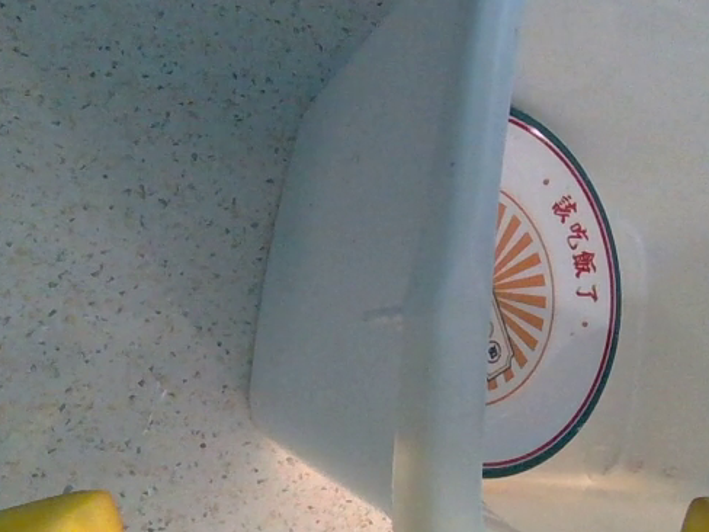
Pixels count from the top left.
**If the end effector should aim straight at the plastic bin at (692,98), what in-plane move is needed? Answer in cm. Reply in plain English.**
Move 14.1 cm to the right and 4.5 cm up to align with the plastic bin.

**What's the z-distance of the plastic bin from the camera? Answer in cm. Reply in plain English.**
The camera is 27.1 cm from the plastic bin.

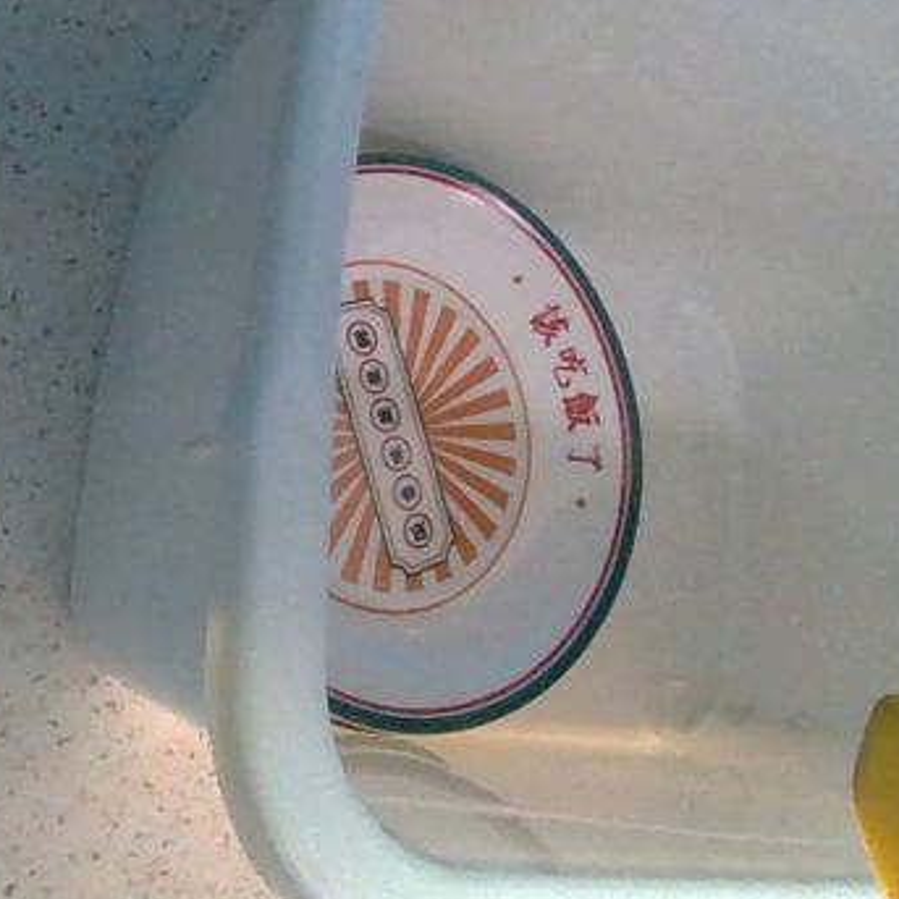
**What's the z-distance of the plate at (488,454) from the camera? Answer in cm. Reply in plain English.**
The camera is 34.1 cm from the plate at (488,454).

